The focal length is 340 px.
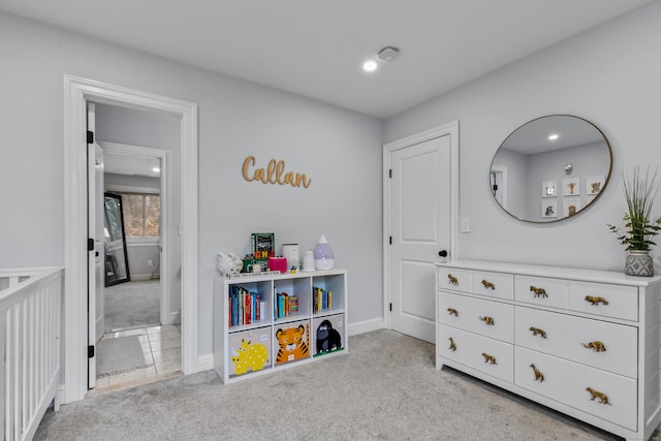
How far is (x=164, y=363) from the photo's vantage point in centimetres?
275

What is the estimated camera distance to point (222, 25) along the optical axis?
6.89 feet

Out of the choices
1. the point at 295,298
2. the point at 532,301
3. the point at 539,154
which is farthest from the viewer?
the point at 295,298

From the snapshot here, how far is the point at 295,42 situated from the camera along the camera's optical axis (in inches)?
90.6

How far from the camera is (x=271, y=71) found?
106 inches

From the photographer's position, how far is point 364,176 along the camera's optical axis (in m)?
3.58

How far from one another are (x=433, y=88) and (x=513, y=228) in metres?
1.40

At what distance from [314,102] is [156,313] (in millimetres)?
3261

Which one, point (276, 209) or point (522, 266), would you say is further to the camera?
point (276, 209)

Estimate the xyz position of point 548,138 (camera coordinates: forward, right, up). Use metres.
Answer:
(2.34, 1.52, 0.57)

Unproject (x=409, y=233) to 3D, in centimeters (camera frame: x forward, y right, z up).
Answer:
(341, 80, -14)

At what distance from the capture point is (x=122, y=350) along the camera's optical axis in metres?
2.99

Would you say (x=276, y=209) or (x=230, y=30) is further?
(x=276, y=209)

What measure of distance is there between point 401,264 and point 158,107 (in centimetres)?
260

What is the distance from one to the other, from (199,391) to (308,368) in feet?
2.63

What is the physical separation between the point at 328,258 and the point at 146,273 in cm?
551

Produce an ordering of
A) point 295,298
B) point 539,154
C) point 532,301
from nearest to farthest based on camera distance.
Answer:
point 532,301, point 539,154, point 295,298

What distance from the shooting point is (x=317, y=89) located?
302cm

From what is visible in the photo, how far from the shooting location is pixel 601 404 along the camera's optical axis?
1729 mm

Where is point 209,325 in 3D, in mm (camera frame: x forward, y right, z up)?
(2619, -948, -823)

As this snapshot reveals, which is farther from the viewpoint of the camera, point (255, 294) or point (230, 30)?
point (255, 294)

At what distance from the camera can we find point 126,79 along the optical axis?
7.55 ft

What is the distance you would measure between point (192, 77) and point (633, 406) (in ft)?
11.0
